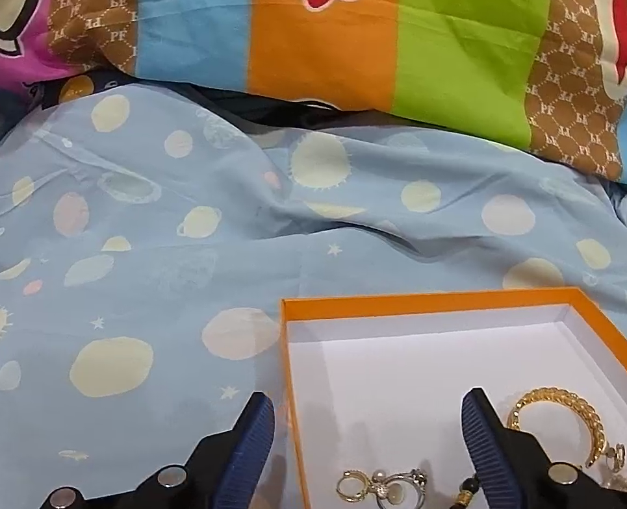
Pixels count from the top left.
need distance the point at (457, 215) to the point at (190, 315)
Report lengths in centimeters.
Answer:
22.0
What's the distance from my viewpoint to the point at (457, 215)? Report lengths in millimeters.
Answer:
315
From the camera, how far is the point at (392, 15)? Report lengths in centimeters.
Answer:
32.1
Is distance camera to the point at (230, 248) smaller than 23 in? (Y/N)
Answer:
Y
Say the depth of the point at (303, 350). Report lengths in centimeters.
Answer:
21.8
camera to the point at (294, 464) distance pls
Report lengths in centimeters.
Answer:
15.7
